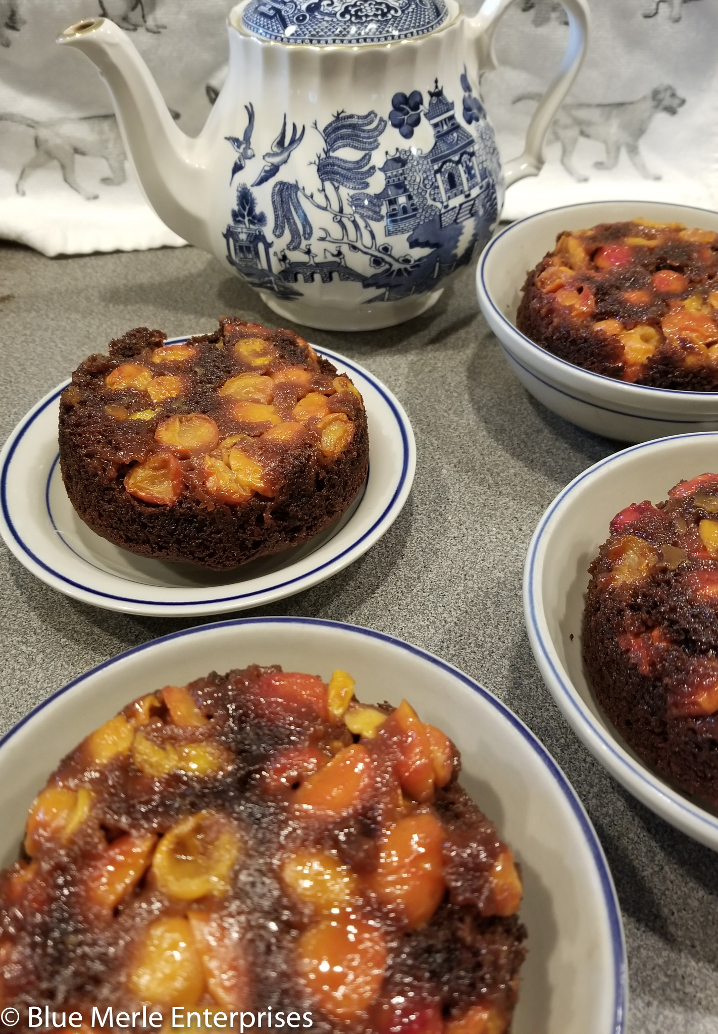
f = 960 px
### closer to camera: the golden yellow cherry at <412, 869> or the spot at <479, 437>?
golden yellow cherry at <412, 869>

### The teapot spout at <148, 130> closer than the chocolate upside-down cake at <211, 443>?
no

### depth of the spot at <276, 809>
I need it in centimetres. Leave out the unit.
23.4

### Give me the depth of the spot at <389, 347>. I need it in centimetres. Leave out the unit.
45.5

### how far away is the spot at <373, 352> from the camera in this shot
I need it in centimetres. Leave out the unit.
45.1

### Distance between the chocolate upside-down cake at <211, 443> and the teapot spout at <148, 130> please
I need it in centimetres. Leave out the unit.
15.8

